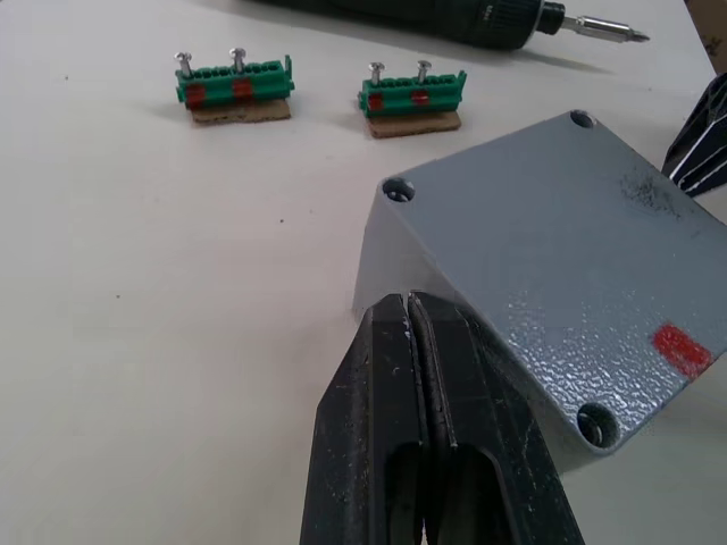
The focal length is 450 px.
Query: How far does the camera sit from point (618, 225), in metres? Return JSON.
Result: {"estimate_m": 0.109}
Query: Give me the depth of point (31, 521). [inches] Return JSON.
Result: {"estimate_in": 4.1}
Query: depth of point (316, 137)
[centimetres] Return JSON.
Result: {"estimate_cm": 19.2}
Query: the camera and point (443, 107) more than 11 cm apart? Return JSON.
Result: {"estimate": true}
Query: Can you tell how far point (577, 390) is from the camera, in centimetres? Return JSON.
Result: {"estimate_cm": 8.0}
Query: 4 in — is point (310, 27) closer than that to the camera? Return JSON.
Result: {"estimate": false}
